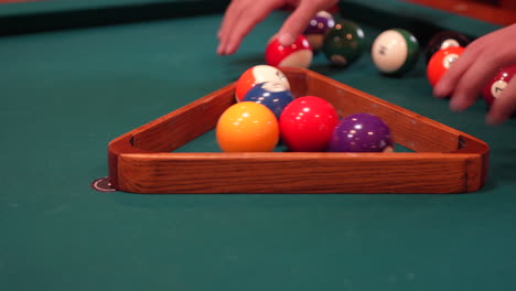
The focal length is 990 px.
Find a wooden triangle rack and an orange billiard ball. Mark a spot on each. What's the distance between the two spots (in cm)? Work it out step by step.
Wooden triangle rack: at (297, 168), depth: about 85.6 cm
Orange billiard ball: at (247, 128), depth: about 91.8 cm
Offset across the image: about 5.6 cm
Depth offset = 91.8 - 85.6 = 6.2 cm
Distance = sqrt(offset across the image^2 + depth offset^2) = sqrt(5.6^2 + 6.2^2) = 8.4 cm
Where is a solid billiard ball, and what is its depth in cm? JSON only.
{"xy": [361, 135], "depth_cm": 89.9}
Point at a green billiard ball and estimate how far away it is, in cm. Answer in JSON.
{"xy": [395, 52], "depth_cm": 121.1}
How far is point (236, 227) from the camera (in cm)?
79.2
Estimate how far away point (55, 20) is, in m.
1.50
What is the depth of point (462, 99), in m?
0.88
